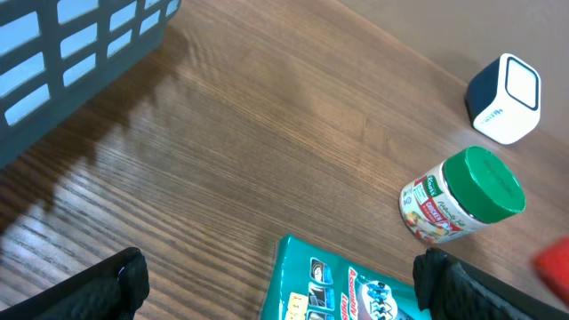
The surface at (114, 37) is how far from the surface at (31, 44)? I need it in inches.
2.4 in
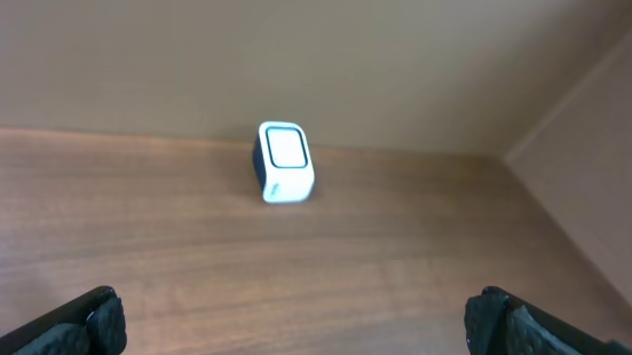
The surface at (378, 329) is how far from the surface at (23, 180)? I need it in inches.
21.9 in
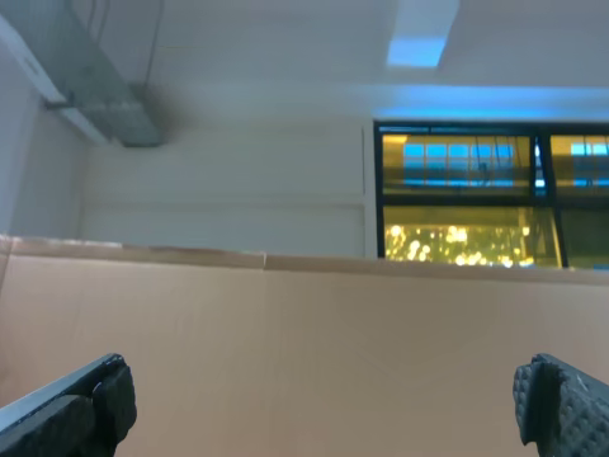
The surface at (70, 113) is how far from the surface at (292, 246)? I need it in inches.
56.9 in
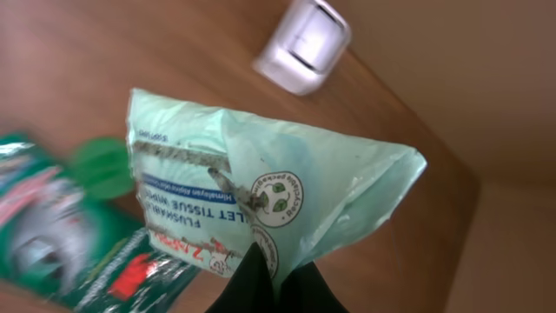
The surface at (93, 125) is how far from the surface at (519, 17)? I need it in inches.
22.3 in
